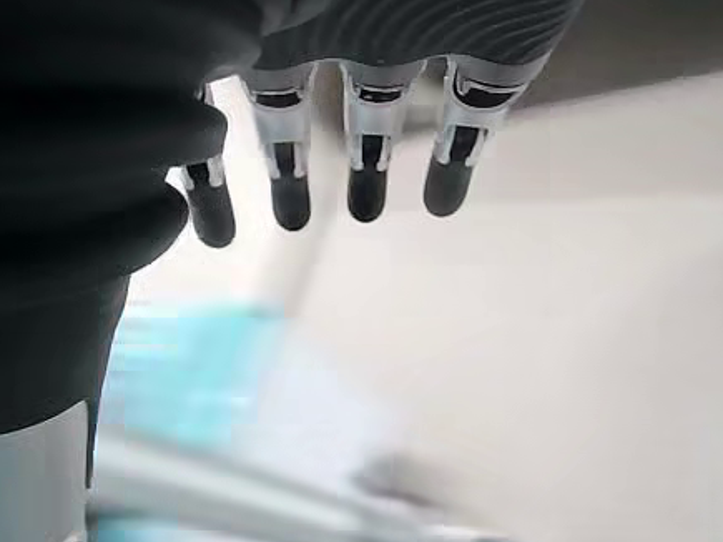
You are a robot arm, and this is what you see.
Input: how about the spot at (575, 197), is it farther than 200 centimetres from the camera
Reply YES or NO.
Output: NO
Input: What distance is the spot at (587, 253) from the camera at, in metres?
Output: 0.871 metres
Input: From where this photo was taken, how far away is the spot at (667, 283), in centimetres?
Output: 77.1 centimetres
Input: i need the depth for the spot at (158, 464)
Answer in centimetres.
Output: 36.3 centimetres
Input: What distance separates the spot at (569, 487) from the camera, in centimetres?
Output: 71.5 centimetres
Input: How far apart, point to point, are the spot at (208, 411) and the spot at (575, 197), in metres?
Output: 0.750 metres
